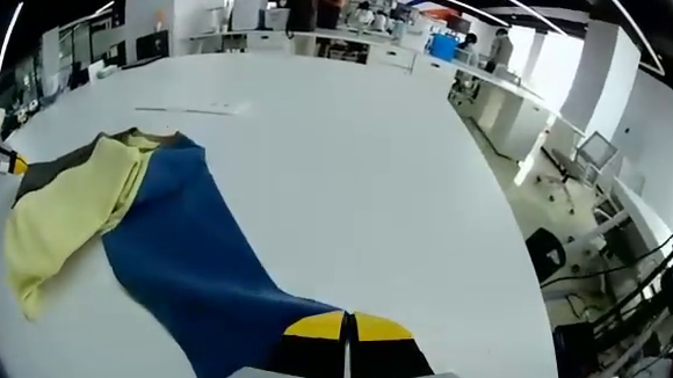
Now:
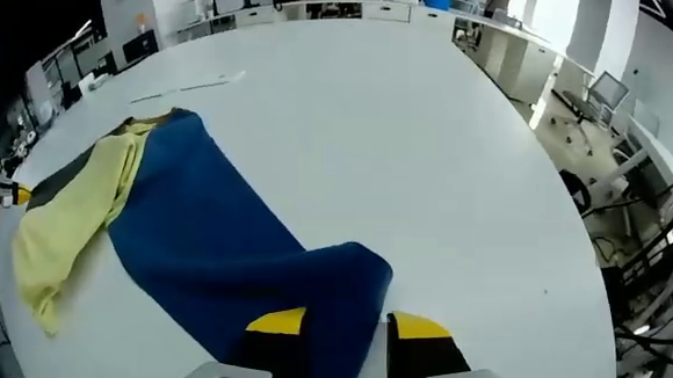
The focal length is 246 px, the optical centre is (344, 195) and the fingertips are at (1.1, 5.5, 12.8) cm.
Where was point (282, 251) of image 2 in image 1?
[259, 288]
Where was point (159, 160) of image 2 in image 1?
[159, 184]
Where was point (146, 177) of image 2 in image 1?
[145, 199]
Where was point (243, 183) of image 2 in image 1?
[233, 224]
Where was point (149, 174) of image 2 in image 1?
[148, 196]
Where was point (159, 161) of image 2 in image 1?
[159, 186]
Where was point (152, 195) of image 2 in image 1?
[149, 215]
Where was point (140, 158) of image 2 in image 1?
[142, 178]
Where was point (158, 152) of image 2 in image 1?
[159, 176]
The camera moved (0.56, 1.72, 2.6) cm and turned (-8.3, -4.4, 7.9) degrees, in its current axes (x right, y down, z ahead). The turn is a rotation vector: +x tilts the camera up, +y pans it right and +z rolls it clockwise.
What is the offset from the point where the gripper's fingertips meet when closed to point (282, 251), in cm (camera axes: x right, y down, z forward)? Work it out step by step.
Match in image 1: (259, 288)
Lens distortion: too large to triangulate
Depth ~ 14.2 cm
Right of the camera ~ -3.7 cm
Down from the camera ~ 3.4 cm
From the fingertips = (right, down, depth) - fingertips = (-3.7, 3.4, 14.2) - (1.1, 5.5, 12.8) = (-4.8, -2.1, 1.4) cm
Between the fingers? no
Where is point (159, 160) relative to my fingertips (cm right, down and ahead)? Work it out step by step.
Match in image 1: (159, 184)
Lens distortion: too large to triangulate
Depth ~ 19.1 cm
Right of the camera ~ -18.3 cm
Down from the camera ~ -3.4 cm
From the fingertips = (right, down, depth) - fingertips = (-18.3, -3.4, 19.1) - (1.1, 5.5, 12.8) = (-19.4, -8.9, 6.3) cm
Between the fingers? no
